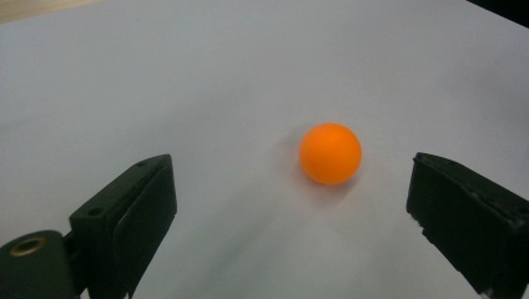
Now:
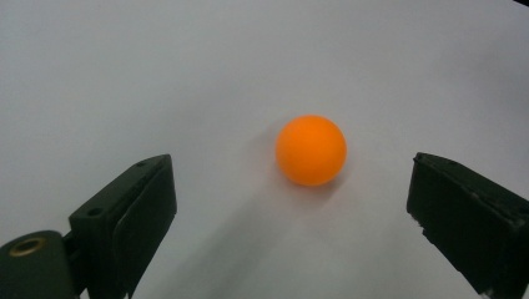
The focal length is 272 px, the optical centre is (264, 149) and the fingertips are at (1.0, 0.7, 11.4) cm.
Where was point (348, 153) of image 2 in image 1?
[363, 157]
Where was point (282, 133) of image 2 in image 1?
[305, 139]
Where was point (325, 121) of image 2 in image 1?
[343, 128]
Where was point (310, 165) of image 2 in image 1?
[330, 165]
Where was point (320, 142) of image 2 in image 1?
[338, 147]
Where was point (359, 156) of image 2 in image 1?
[372, 159]
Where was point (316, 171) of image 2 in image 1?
[335, 171]
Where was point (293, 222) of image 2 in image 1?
[310, 219]
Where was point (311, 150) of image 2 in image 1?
[331, 153]
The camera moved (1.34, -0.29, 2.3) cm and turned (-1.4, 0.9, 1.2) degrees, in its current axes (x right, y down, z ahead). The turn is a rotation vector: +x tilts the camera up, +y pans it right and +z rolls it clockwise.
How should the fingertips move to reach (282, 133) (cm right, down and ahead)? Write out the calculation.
Same point in image 1: (305, 139)
Lens distortion: small
Without the rotation = (305, 139) rotated by (1.4, -0.9, -1.2) degrees = (300, 132)
Disparity in x = 300 − 282 = 18 px
Pixels from centre = 300 − 264 = 36 px
Depth = (focal length × move right − pixels from centre × move ahead) ÷ disparity = (272 × 1.34 − 36 × 2.3) ÷ 18 = (364.48 − 82.8) ÷ 18 = 281.68 ÷ 18 = 15.6 cm
Right of the camera = (x − centre x) × depth ÷ focal length = (282 − 264) × 15.6 ÷ 272 = 1.0 cm
Down from the camera = (y − centre y) × depth ÷ focal length = (133 − 149) × 15.6 ÷ 272 = -0.9 cm
From the fingertips = (right, down, depth) − fingertips = (1.0, -0.9, 15.6) − (1.0, 0.7, 11.4) = (0.0, -1.6, 4.2) cm
Between the fingers? no
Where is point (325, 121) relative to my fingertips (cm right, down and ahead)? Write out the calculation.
Same point in image 1: (343, 128)
Lens distortion: small, but the point shifts too little to triangulate reliably
Depth by eye ≈ 14.7 cm
Right of the camera = (x − centre x) × depth ÷ focal length = (325 − 264) × 14.7 ÷ 272 = 3.3 cm
Down from the camera = (y − centre y) × depth ÷ focal length = (121 − 149) × 14.7 ÷ 272 = -1.5 cm
From the fingertips = (right, down, depth) − fingertips = (3.3, -1.5, 14.7) − (1.0, 0.7, 11.4) = (2.3, -2.2, 3.3) cm
Between the fingers? no
